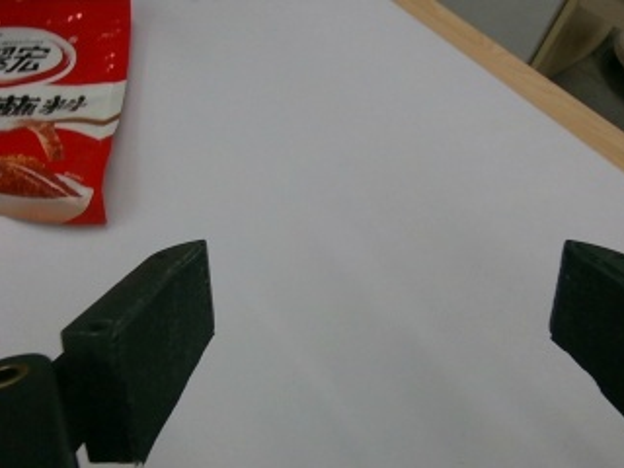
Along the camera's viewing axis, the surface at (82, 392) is 0.07 m out.
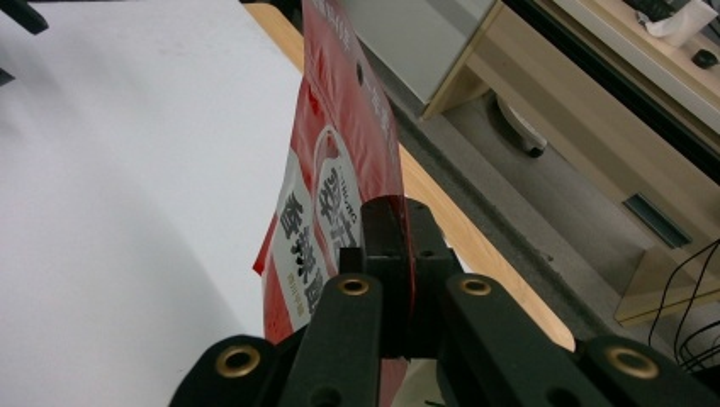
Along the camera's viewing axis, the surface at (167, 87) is 0.49 m out.
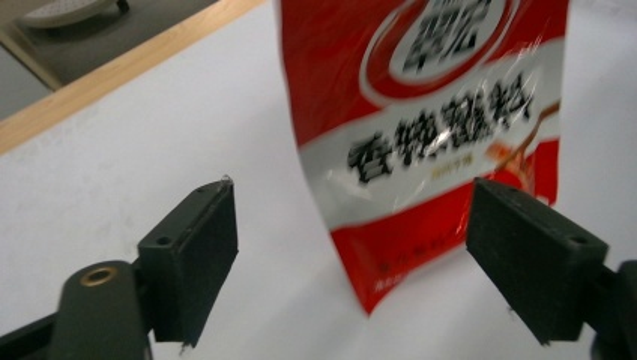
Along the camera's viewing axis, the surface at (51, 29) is 1.53 m out.
